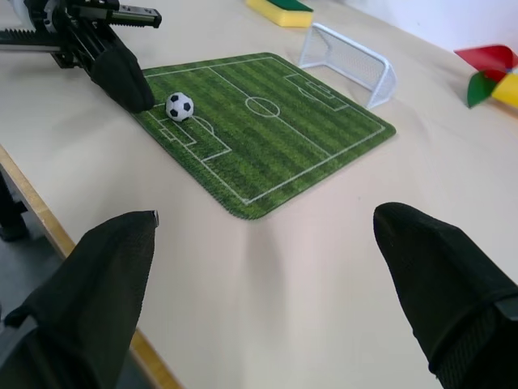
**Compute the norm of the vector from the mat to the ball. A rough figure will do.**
About 4 inches.

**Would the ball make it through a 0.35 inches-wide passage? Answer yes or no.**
No.

